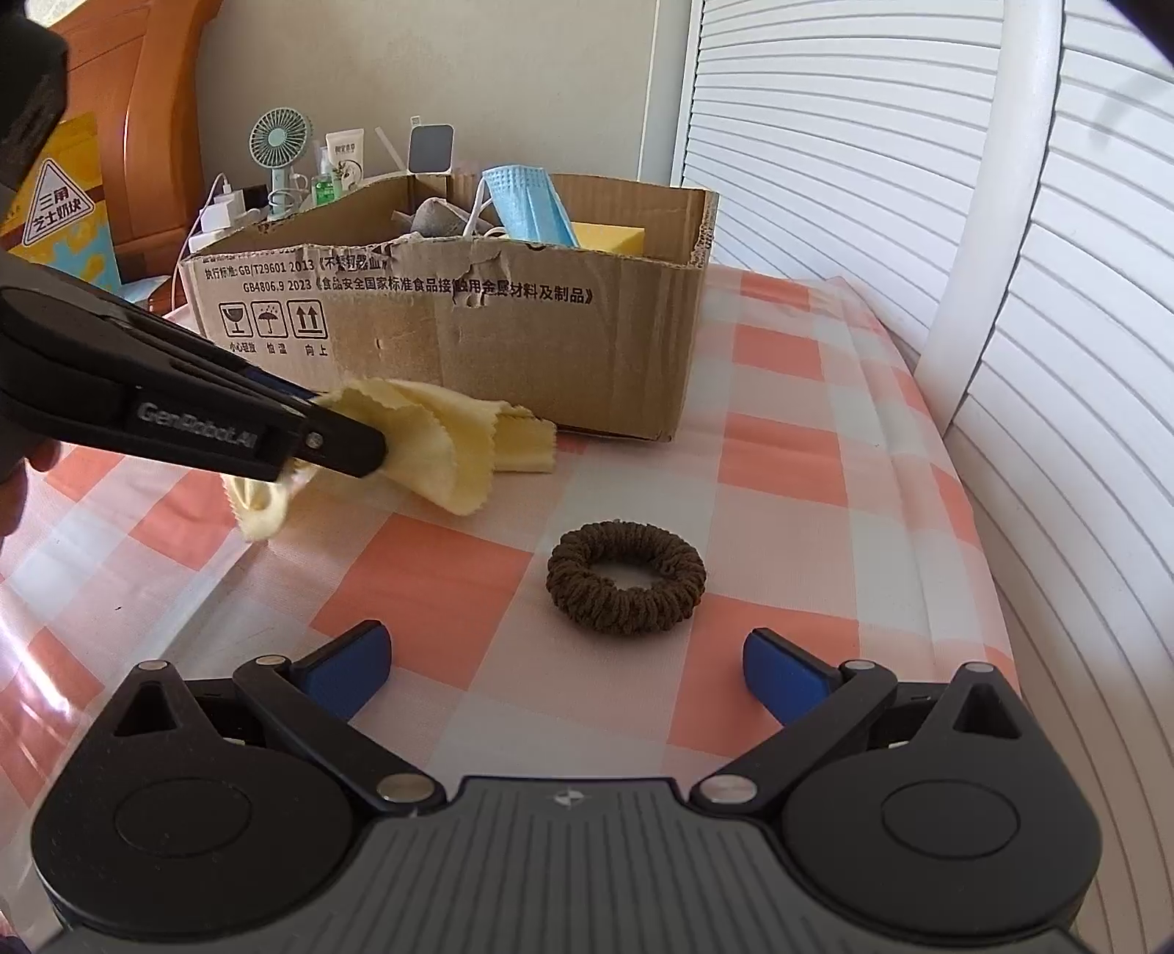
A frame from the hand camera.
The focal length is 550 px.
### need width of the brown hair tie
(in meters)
0.046 metres

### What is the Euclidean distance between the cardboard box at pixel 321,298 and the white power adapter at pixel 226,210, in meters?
0.697 metres

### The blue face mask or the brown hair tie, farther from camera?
The blue face mask

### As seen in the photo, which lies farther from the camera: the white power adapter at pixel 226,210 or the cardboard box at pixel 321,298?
The white power adapter

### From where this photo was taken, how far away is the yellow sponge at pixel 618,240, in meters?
0.291 metres

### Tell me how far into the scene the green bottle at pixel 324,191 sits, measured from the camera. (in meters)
0.660 metres

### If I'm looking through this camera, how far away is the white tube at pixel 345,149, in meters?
0.582 metres

